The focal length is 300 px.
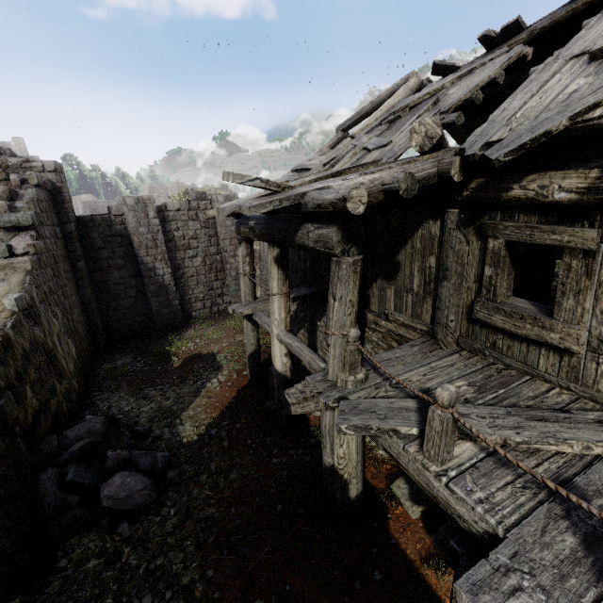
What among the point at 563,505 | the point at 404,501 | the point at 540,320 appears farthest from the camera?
the point at 404,501

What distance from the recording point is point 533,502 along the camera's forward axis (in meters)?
2.52

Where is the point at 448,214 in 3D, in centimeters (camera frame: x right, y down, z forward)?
(234, -139, 479)

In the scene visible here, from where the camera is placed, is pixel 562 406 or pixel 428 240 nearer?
pixel 562 406

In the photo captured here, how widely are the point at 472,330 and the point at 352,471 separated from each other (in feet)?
9.60

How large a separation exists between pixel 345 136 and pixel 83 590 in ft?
53.1

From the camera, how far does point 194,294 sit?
16.2m

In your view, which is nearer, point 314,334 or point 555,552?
point 555,552

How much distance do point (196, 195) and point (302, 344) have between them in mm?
12595

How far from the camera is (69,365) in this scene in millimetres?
8992

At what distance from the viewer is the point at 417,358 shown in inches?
191

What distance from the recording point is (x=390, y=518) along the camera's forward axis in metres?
4.89

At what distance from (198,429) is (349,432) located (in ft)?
17.7

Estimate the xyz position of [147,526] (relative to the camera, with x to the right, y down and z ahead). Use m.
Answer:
(-2.63, 3.84, 5.16)

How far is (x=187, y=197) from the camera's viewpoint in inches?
1172

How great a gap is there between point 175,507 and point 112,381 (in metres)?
6.42

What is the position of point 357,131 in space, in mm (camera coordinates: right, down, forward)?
(1639, -4971, 8812)

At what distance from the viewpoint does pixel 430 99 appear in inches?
284

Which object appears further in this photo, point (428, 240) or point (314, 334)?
point (314, 334)

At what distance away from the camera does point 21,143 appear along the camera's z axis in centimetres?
6122

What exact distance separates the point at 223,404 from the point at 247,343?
1.80 meters

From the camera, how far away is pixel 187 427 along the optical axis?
7.70m

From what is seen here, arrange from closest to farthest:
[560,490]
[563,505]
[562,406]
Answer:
1. [560,490]
2. [563,505]
3. [562,406]
